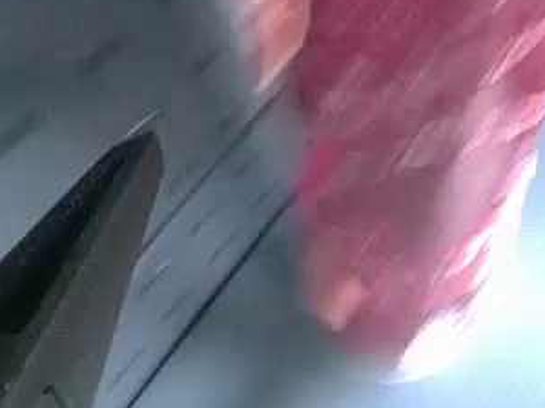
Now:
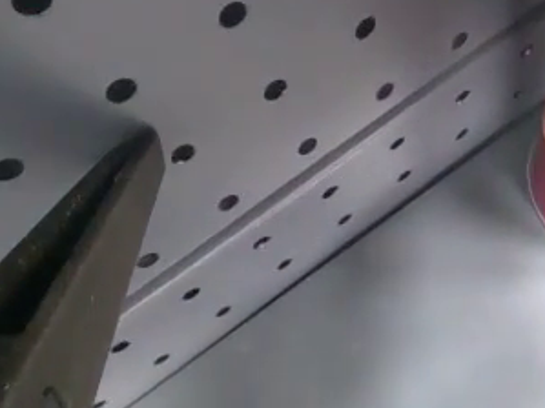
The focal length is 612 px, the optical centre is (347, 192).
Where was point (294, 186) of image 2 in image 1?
hidden
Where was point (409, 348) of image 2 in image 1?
out of view
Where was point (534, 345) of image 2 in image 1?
out of view
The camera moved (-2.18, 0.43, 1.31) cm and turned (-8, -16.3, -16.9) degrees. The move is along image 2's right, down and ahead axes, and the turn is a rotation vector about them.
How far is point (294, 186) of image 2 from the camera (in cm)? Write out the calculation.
In image 1: hidden, so can't triangulate
Depth ≈ 17.1 cm
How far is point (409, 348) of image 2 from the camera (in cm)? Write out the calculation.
In image 1: out of view, so can't triangulate
Depth ≈ 20.2 cm
